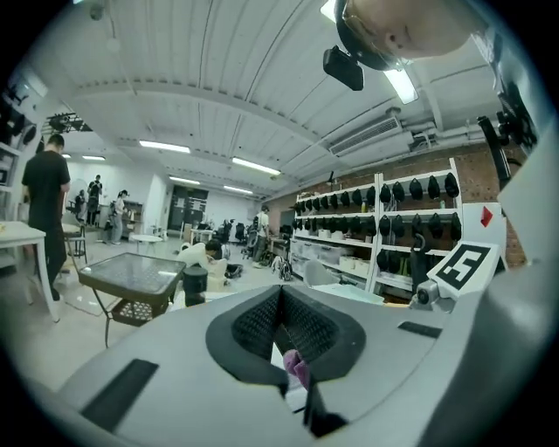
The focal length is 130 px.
- Estimate the distance between the camera and the surface at (343, 255).
- Depth: 2.14 m.
- What is the depth value of the surface at (182, 115)?
- 1.78 m or so.
- Please tell me the depth of the surface at (245, 258) as seen from the camera.
- Roughly 4.17 m from the viewpoint.
- Figure out whether the surface at (322, 225) or the surface at (175, 153) is nearer the camera.
- Should be the surface at (322, 225).
- How far into the scene is the surface at (286, 186), counting from the camera?
- Around 4.87 m.
- What distance is the surface at (316, 247) from the camera at?
- About 2.48 m from the camera.
